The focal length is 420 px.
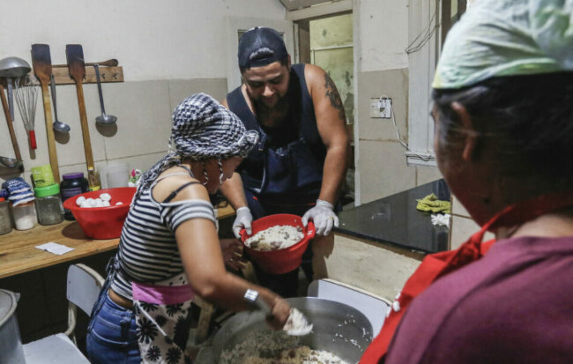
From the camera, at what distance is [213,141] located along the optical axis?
1.16 m

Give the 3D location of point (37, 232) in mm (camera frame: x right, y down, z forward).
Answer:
(-1229, 251, 2068)

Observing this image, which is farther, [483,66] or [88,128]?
[88,128]

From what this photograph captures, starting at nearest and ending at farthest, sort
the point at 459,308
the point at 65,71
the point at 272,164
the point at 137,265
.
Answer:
the point at 459,308 < the point at 137,265 < the point at 272,164 < the point at 65,71

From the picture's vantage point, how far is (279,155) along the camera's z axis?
6.47 feet

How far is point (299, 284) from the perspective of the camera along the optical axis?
1.74 metres

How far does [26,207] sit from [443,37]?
8.27 ft

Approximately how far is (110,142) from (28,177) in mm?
486

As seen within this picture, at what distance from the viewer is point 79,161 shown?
8.13ft

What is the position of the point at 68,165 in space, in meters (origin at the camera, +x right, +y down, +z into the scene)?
(-1.26, -0.10, 2.43)

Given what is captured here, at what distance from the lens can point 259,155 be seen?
78.5 inches

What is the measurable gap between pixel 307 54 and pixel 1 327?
3012 millimetres

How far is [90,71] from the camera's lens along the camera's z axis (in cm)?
246

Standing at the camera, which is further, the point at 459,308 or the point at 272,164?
the point at 272,164

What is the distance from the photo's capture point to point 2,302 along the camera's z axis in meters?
1.08

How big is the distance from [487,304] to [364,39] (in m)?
2.78

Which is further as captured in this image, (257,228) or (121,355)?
(257,228)

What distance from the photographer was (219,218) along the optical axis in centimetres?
231

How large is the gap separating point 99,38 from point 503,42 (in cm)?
259

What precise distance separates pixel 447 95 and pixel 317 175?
5.18 feet

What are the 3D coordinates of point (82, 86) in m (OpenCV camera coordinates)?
(-1.18, -0.55, 2.42)

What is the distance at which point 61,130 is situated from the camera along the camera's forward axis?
234cm

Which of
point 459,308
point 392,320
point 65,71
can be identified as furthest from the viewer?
point 65,71
